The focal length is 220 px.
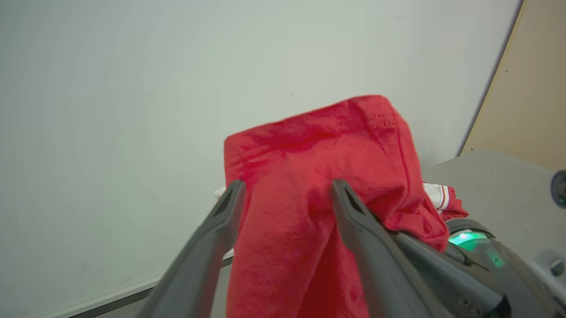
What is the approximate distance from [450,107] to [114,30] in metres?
1.477

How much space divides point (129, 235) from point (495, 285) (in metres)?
0.715

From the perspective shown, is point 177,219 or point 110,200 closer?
point 110,200

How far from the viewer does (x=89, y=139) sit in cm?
44.4

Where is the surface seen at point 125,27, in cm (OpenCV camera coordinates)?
(-30.4, -27.1, 39.9)

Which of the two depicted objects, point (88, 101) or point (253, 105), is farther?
point (253, 105)

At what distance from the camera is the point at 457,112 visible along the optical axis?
1.236 metres

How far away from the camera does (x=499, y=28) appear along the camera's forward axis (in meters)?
1.051

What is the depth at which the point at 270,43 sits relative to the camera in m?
0.554

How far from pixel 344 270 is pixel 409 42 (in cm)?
97.3

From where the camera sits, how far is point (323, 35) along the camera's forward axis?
61.9 centimetres

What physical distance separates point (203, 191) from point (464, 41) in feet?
4.286

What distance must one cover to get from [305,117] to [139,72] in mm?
478

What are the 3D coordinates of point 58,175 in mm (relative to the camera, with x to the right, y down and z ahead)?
(-480, 17, 438)

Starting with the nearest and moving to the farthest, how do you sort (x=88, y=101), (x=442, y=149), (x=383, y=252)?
(x=383, y=252), (x=88, y=101), (x=442, y=149)

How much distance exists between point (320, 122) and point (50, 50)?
1.735 ft

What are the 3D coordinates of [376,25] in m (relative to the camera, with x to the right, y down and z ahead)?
(0.305, -0.469, 0.694)

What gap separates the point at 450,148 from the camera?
1.405 metres

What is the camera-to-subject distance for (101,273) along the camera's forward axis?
1.885 ft

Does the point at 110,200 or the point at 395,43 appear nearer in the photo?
the point at 110,200

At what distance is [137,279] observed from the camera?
642mm

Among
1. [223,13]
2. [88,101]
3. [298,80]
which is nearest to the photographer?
[88,101]

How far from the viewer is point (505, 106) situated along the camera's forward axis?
40.02 inches
